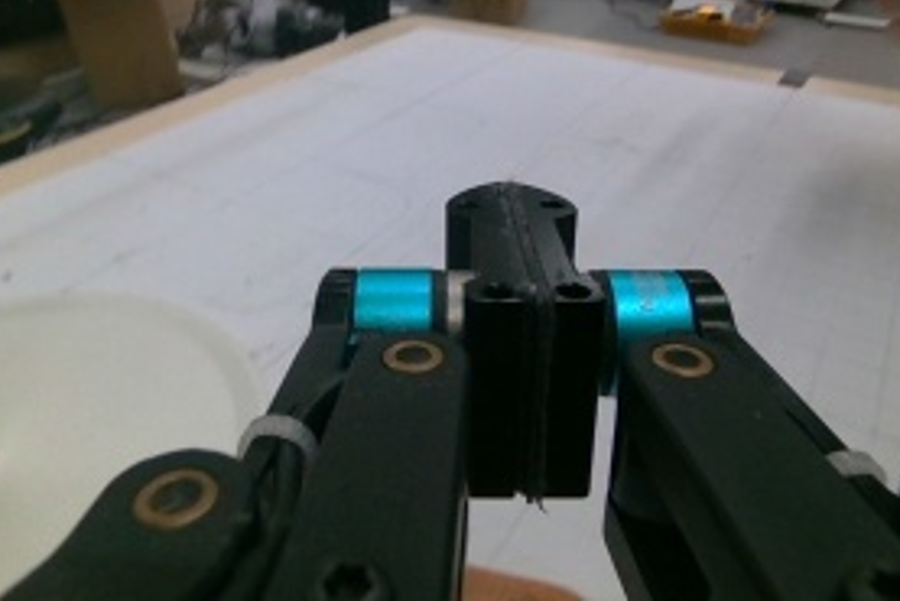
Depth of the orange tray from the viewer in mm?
2961 millimeters.
